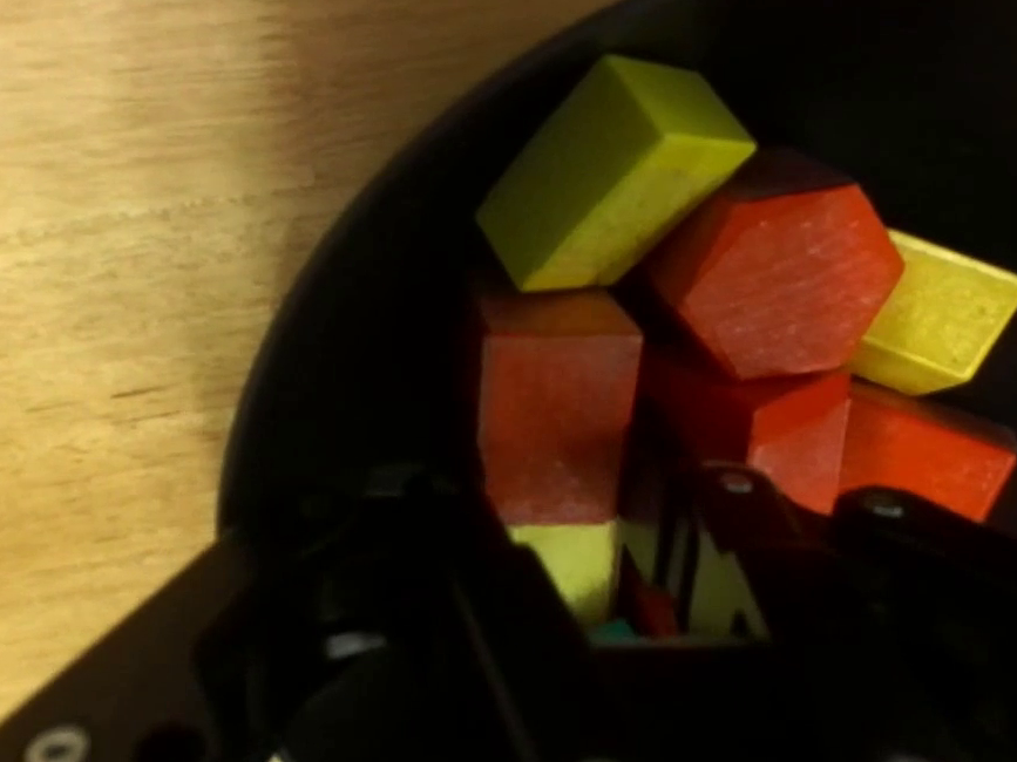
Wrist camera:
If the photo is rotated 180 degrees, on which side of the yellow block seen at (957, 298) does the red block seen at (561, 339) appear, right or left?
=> right
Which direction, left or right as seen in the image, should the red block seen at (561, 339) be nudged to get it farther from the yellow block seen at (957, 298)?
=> left
